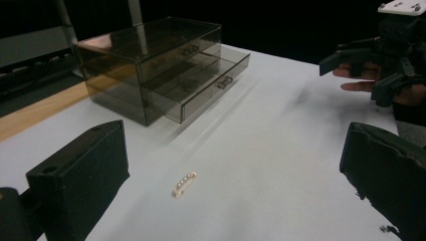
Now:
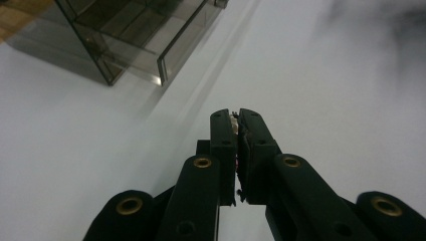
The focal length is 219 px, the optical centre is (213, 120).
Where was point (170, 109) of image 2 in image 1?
[182, 143]
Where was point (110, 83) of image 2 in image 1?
[147, 125]
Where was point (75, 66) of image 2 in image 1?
[129, 112]
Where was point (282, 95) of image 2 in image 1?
[257, 142]
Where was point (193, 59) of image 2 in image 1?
[201, 117]
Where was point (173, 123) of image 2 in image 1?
[183, 150]
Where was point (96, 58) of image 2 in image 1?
[145, 107]
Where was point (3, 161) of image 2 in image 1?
hidden
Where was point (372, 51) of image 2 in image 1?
[322, 124]
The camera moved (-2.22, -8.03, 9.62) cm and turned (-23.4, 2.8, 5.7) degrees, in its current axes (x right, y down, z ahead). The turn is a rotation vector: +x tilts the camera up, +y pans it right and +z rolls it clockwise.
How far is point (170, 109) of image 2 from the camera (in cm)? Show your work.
In image 1: (182, 143)
Lens distortion: small
Without the rotation = (182, 143) rotated by (23.4, -2.8, -5.7) degrees = (167, 55)
Disparity in y = 55 - 109 = -54 px
Pixels from centre = 55 - 120 = -65 px
Depth = (focal length · move down - pixels from centre · move ahead) / disparity = (219 · (-8.03) - (-65) · 9.62) / (-54) = (-1758.57 - (-625.3)) / (-54) = -1133.27 / (-54) = 21.0 cm
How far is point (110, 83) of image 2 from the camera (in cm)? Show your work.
In image 1: (147, 125)
Lens distortion: small
Without the rotation = (147, 125) rotated by (23.4, -2.8, -5.7) degrees = (126, 39)
Disparity in y = 39 - 83 = -44 px
Pixels from centre = 39 - 120 = -81 px
Depth = (focal length · move down - pixels from centre · move ahead) / disparity = (219 · (-8.03) - (-81) · 9.62) / (-44) = (-1758.57 - (-779.22)) / (-44) = -979.35 / (-44) = 22.3 cm
